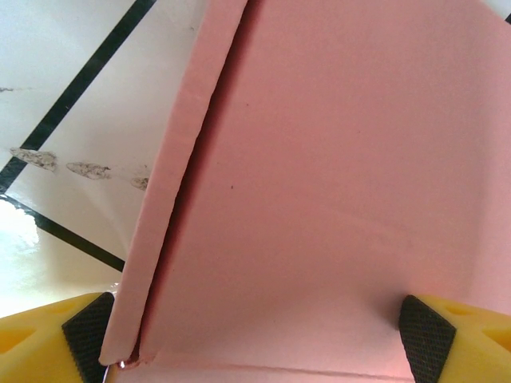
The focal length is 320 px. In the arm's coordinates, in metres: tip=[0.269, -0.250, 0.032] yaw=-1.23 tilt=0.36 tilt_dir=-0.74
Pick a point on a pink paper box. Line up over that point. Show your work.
Pink paper box: at (330, 183)
Spot straight below the gripper: (255, 303)
Offset right in the picture ≈ 0.028 m
Offset up in the picture ≈ 0.034 m
Picture right, in the arm's axes = (cos(yaw), sin(yaw)) = (cos(-1.23), sin(-1.23)) = (0.334, -0.942)
Picture up, in the arm's axes = (-sin(yaw), cos(yaw)) = (0.942, 0.334)
Move = offset right × picture right + offset up × picture up = 0.028 × (0.334, -0.942) + 0.034 × (0.942, 0.334) = (0.041, -0.015) m
New position = tip + move = (0.269, -0.250) + (0.041, -0.015) = (0.310, -0.265) m
Distance to move = √(0.041² + (-0.015)²) = 0.044 m
Already lined up (within 0.02 m)? 0.044 ≥ 0.02, so no
